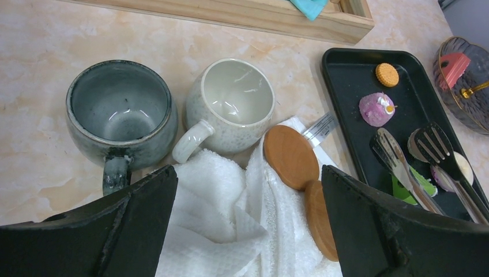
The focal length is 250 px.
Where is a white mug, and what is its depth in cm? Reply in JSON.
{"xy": [229, 104], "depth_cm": 32.3}
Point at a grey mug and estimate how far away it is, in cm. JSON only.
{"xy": [121, 107], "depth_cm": 27.7}
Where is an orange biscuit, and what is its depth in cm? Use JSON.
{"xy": [386, 72], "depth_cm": 45.6}
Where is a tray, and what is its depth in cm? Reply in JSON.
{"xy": [349, 63], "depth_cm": 44.7}
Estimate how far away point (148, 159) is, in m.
0.229
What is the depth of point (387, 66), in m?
0.462
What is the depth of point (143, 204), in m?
0.101
